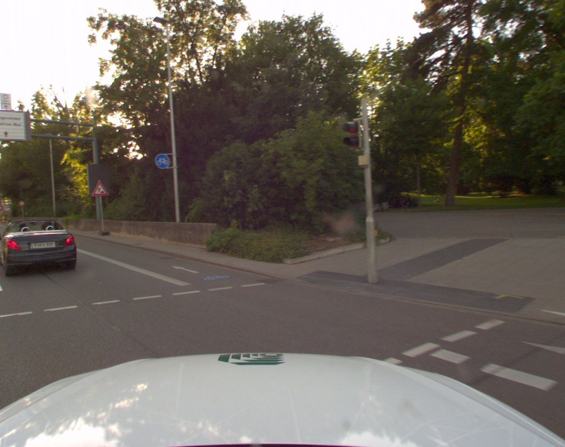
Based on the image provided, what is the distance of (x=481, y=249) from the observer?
10710 millimetres

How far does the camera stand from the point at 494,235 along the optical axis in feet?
43.6

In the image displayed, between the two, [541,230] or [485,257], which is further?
[541,230]

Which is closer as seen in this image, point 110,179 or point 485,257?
point 485,257

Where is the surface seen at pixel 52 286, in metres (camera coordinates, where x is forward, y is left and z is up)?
(8.27, 5.02, -1.35)

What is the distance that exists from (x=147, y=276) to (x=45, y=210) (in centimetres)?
3748

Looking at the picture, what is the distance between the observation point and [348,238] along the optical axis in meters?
12.3

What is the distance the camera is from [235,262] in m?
10.8

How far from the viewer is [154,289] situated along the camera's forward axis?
7770 mm

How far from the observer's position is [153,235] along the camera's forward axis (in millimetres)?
16495

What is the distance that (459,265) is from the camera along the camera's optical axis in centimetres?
902

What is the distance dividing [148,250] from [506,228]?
1309 cm

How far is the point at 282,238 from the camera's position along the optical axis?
11.9m

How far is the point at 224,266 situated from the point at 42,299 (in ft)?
14.7

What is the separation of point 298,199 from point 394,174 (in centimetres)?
3265

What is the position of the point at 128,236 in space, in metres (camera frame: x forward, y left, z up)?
(18.82, 7.56, -0.63)

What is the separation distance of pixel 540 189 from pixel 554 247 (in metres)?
48.8

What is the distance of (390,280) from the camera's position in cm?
812

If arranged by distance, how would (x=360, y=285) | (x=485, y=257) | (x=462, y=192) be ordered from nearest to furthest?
(x=360, y=285), (x=485, y=257), (x=462, y=192)

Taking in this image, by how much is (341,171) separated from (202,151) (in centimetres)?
698

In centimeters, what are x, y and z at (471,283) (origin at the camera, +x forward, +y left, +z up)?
(751, -332, -103)

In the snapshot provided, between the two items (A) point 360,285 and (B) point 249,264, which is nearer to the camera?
(A) point 360,285

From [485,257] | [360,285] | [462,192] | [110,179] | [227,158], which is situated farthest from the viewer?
[462,192]
